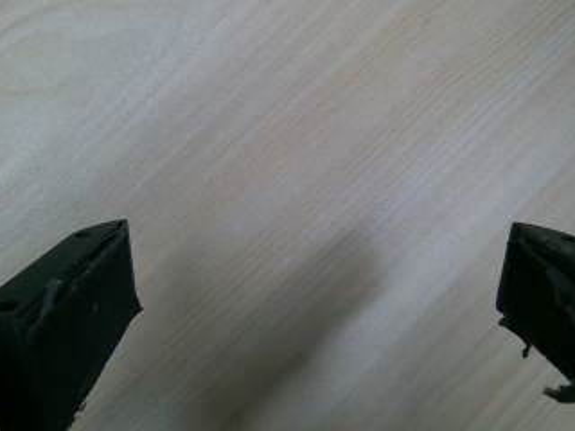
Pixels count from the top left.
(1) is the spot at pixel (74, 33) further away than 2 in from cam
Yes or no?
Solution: Yes.
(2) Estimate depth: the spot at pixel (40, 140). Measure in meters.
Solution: 0.118 m.
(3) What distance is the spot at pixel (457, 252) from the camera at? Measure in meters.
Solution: 0.141 m.
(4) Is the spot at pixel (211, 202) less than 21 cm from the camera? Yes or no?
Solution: Yes.
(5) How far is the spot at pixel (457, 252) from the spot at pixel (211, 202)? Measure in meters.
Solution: 0.089 m.
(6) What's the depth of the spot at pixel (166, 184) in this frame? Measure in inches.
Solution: 4.9 in.
